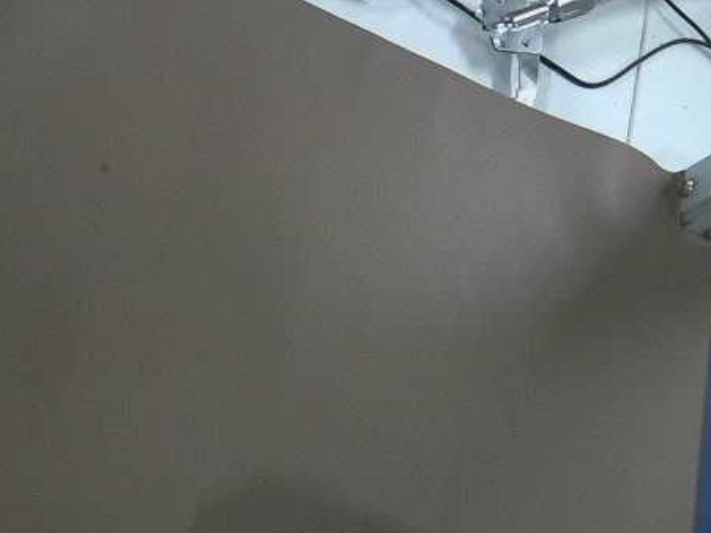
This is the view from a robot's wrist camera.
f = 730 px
[INFO] point (248,461) vs point (439,221) nearer: Point (248,461)
[INFO] farther from camera (point (141,272) vs point (653,290)): Point (653,290)
[INFO] point (257,103) or point (16,322) in front: Point (16,322)
[INFO] lens-to-point (107,51) distance: 29cm
